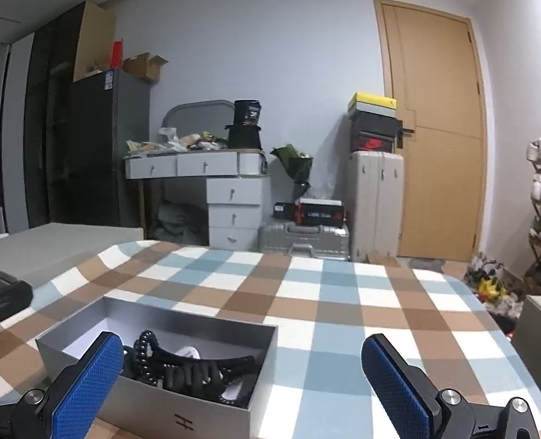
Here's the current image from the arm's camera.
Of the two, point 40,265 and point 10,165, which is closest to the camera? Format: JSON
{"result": "point 40,265"}
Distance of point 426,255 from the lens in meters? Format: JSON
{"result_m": 2.01}
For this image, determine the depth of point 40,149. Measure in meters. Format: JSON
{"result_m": 1.90}
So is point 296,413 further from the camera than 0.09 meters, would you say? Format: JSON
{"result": true}
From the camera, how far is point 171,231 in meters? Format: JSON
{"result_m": 1.90}
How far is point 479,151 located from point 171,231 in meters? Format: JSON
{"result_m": 2.47}
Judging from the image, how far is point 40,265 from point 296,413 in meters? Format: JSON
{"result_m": 0.45}
